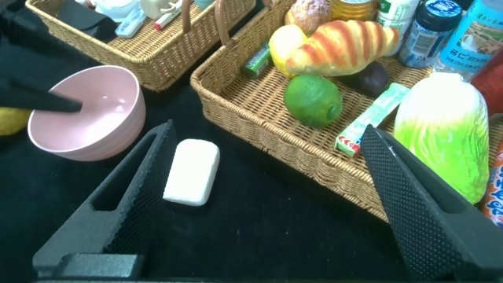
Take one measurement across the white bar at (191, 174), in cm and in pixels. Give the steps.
Real size: about 8.6 cm
Opposite edges: (184, 203), (201, 140)
Size in the image = sqrt((201 - 184)^2 + (203 - 140)^2) = 65 px
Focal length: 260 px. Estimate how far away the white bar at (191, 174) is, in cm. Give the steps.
Depth = focal length * real size / size in the image = 260 * 8.6 / 65 = 34.4 cm
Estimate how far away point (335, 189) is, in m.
0.30
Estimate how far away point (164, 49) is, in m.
0.40
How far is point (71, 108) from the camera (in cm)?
25.8
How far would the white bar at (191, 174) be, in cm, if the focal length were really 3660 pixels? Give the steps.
Depth = focal length * real size / size in the image = 3660 * 8.6 / 65 = 484.2 cm
